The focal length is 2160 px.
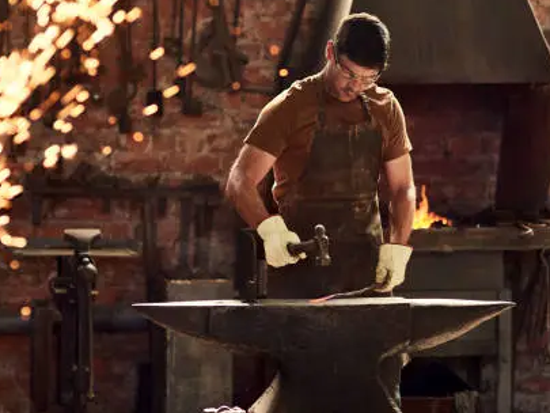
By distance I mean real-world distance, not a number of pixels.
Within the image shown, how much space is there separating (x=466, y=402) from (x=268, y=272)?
78.1 inches

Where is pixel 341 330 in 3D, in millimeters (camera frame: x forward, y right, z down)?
(6169, 190, 355)

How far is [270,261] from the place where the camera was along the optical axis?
21.6ft

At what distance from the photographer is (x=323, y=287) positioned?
688 centimetres

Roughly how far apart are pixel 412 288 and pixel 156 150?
151 cm

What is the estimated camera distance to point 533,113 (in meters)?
9.67

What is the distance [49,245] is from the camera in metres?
8.82

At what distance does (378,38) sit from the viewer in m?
6.39

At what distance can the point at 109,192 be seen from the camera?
390 inches

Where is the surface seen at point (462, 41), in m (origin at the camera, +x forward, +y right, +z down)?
(9.30, 0.81, -0.71)

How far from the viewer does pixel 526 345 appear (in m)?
10.2

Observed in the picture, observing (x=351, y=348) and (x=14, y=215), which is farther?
(x=14, y=215)

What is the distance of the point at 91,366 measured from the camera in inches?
332

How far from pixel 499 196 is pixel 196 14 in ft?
5.37

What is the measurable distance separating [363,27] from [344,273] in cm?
92

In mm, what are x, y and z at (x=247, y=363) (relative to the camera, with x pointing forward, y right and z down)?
(10004, -126, 727)

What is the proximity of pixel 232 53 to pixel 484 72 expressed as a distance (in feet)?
4.30

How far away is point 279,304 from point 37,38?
4020 mm

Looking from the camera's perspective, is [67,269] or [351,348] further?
[67,269]

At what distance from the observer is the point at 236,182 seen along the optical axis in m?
6.68

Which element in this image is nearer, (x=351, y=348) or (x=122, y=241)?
(x=351, y=348)
